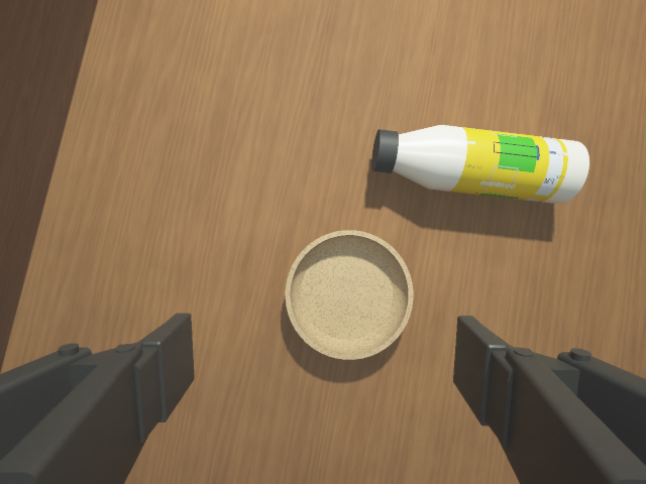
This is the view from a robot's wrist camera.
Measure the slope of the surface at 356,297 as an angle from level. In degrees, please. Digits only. 0
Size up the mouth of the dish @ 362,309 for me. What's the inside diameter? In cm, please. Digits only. 8
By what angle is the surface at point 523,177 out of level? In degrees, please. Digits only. 36
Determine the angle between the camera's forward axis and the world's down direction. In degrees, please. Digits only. 5
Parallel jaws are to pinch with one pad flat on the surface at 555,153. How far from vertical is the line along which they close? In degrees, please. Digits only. 12
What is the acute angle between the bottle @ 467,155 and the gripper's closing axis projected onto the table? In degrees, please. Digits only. 5
